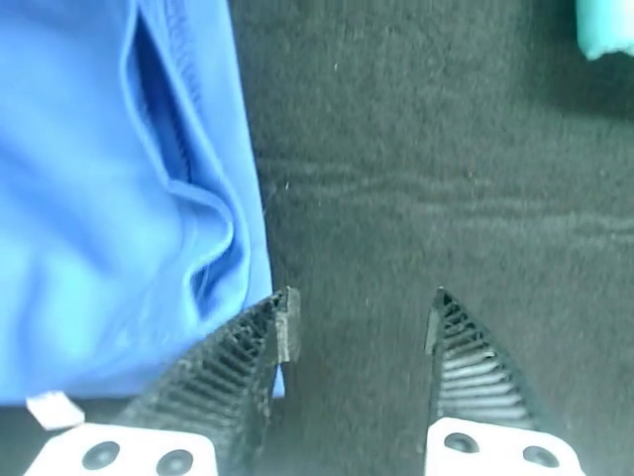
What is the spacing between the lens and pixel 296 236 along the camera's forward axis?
15.8 cm

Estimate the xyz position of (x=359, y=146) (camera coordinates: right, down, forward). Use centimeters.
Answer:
(1.6, -2.9, 15.5)

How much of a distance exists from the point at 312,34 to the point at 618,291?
13.8 cm

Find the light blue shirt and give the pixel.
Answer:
(606, 24)

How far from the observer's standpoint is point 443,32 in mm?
151

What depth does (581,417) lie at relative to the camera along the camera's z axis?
0.161 metres

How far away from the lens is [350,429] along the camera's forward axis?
0.537 feet

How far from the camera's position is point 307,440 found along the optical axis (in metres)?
0.164

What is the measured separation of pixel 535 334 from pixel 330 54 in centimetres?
12.1

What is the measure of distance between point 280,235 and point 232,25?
73 mm

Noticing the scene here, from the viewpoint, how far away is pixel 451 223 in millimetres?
157

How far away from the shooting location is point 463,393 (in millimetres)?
88

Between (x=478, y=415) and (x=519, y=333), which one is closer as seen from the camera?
(x=478, y=415)

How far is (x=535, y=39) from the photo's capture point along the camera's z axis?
0.495 ft

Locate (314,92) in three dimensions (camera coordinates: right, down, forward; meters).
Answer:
(0.001, -0.047, 0.154)

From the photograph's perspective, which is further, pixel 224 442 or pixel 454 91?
pixel 454 91

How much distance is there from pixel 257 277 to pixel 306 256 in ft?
0.068

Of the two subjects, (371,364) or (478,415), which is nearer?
(478,415)
